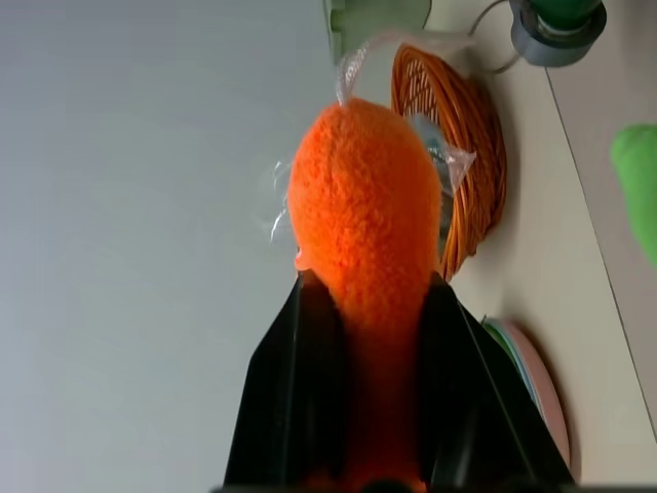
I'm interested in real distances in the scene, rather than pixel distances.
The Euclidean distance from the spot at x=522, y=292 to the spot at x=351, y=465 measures 37.2 centimeters.
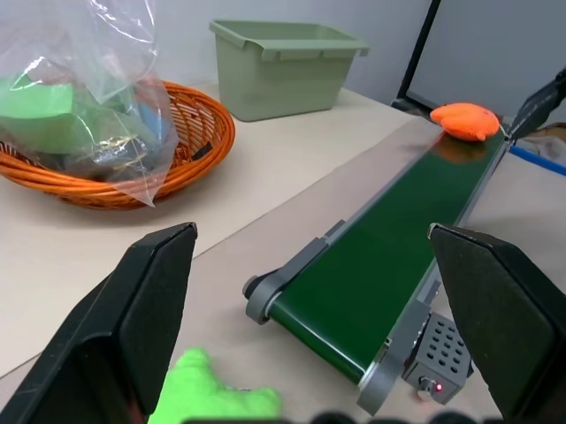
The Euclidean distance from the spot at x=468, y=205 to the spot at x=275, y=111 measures 36.6 centimeters.
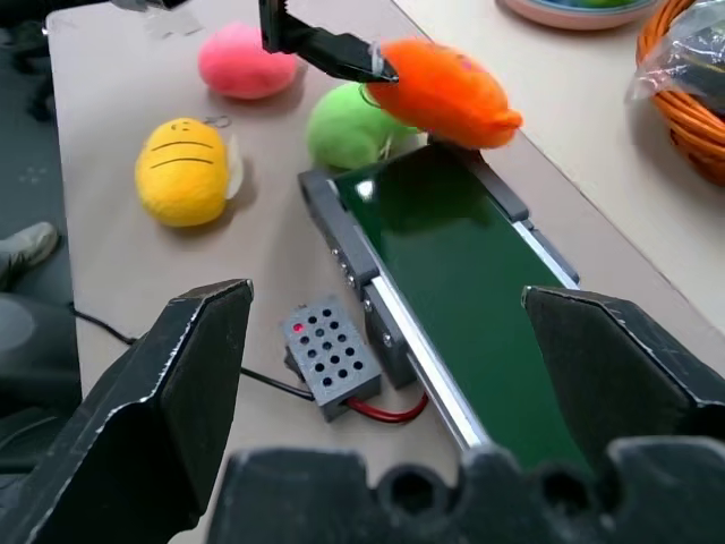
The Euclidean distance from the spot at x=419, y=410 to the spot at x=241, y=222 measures 19.3 centimeters.
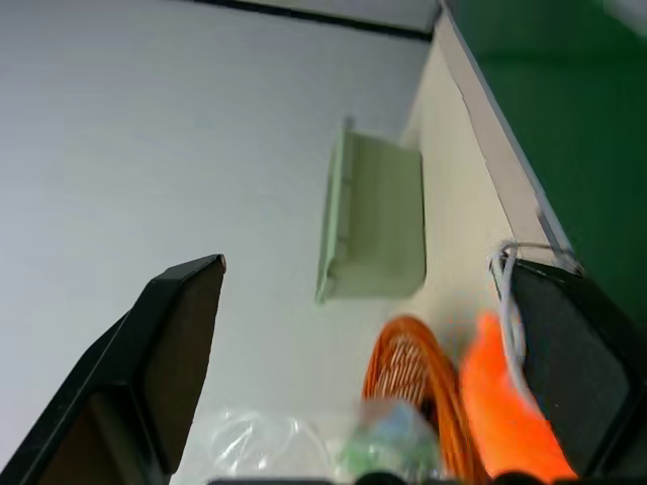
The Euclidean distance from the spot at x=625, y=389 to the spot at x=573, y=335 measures 1.3 centimeters.
